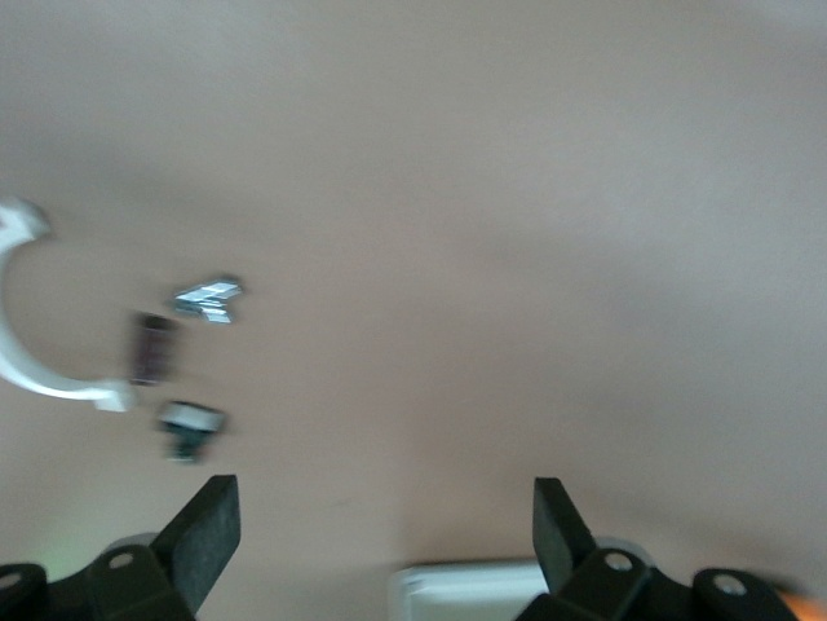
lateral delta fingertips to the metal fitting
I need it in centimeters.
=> left 17.6 cm
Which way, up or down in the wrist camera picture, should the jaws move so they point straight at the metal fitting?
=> up
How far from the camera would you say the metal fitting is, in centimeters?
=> around 44.2 cm
